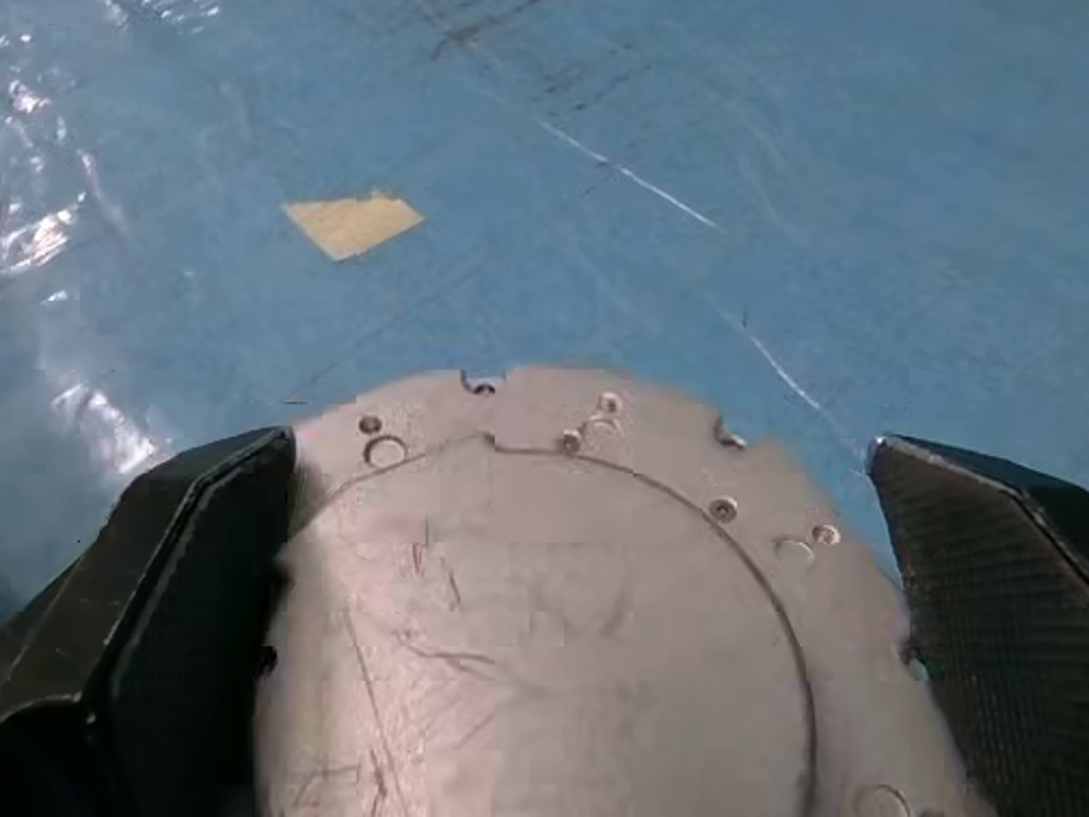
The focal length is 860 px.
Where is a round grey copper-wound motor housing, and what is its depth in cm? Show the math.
Position in the image: (588, 645)
Edge pixels: (271, 627), (904, 627)
Size in the image = 904 - 271 = 633 px
Real size ~ 6.3 cm
Distance = focal length * real size / size in the image = 860 * 6.3 / 633 = 8.6 cm
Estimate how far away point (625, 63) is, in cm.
23.8
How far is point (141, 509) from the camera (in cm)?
7.7
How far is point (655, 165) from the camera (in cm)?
20.8
